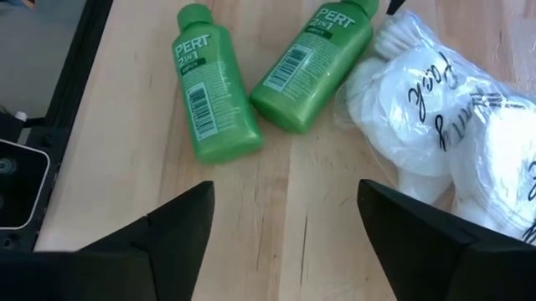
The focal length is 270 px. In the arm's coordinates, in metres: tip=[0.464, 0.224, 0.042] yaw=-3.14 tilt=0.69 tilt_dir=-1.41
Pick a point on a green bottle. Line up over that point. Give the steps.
Green bottle: pixel (291, 94)
Spot straight below the gripper: (295, 206)
Gap right in the image ≈ -0.001 m
Gap up in the image ≈ 0.054 m
Image right, in the arm's axes = (cos(yaw), sin(yaw)) = (cos(-3.14), sin(-3.14)) = (-1.000, -0.002)
Image up, in the arm's axes = (-sin(yaw), cos(yaw)) = (0.002, -1.000)
Move = gap right · image right + gap up · image up = -0.001 · (-1.000, -0.002) + 0.054 · (0.002, -1.000) = (0.001, -0.054) m
Goal = tip + move = (0.464, 0.224) + (0.001, -0.054) = (0.465, 0.170) m
Distance to move = √(0.001² + (-0.054)²) = 0.054 m
Lined up to begin with (within 0.02 m)? 0.054 ≥ 0.02, so no
